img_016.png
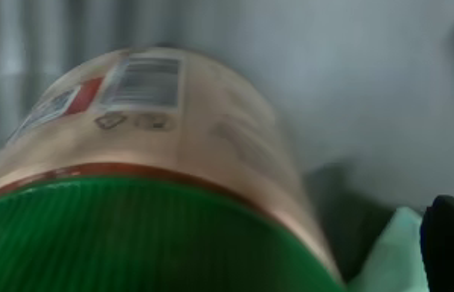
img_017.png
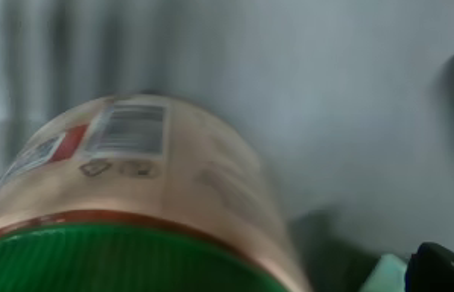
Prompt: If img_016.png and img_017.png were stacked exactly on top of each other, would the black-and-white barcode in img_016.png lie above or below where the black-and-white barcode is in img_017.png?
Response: Above.

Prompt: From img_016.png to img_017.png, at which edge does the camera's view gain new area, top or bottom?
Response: Top.

